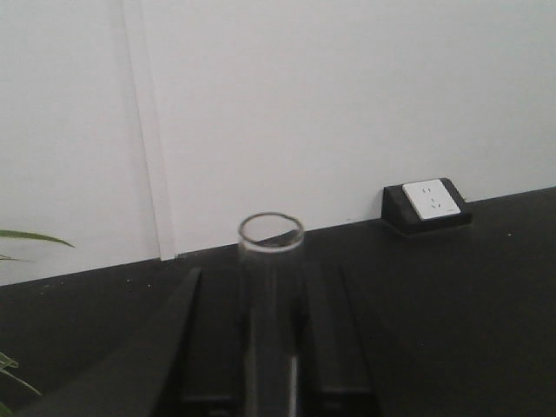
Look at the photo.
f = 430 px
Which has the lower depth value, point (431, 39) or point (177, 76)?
point (177, 76)
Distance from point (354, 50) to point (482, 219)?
roughly 42.3 centimetres
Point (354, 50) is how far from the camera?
roughly 74.7 centimetres
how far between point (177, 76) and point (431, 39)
roughly 46.2 centimetres
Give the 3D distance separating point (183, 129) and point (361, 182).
roughly 36.0 centimetres
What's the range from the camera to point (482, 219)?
roughly 86.0 centimetres
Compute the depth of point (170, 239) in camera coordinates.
roughly 75.2 centimetres
